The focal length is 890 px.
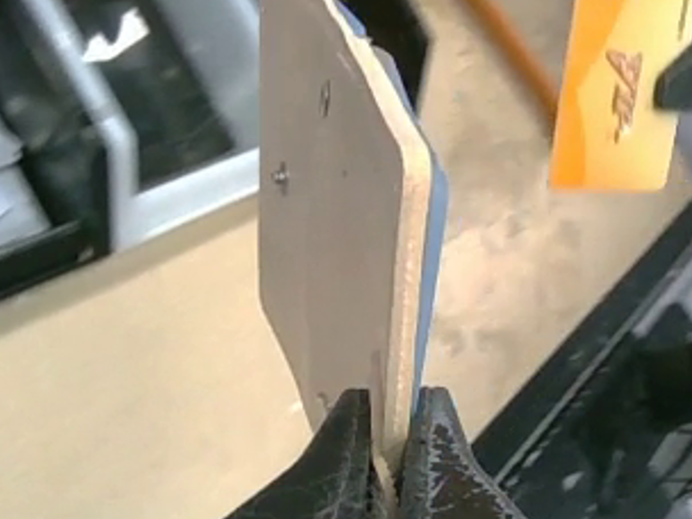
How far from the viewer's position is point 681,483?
27.53 inches

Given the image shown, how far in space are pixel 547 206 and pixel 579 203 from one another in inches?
1.62

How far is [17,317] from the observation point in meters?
0.458

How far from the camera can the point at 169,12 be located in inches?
21.13

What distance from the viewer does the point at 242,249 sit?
0.542 m

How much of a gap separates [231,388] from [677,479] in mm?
397

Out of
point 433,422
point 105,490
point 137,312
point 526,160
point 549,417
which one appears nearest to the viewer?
point 433,422

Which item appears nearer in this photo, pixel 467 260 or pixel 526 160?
pixel 467 260

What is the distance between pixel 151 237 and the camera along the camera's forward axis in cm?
47.9

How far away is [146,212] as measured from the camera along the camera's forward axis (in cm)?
46.8

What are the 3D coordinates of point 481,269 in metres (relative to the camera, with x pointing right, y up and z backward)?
(0.101, -0.008, -0.653)

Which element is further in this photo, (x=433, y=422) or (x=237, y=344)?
(x=237, y=344)

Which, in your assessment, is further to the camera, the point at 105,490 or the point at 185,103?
the point at 185,103

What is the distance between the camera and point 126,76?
0.511 meters

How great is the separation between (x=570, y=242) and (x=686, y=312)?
0.502ft

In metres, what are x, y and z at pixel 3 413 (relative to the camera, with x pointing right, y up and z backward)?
(-0.161, -0.073, -0.441)

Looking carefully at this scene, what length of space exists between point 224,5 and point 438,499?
0.451m

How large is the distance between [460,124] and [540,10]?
0.183 metres

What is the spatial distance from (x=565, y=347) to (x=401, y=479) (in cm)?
60.0

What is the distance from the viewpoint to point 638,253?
776mm

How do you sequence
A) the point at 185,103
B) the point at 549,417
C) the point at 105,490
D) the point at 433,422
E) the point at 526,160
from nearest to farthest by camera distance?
the point at 433,422 → the point at 105,490 → the point at 185,103 → the point at 549,417 → the point at 526,160

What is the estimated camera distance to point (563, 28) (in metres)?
0.804

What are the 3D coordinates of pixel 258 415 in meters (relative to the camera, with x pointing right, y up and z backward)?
(-0.049, -0.089, -0.515)
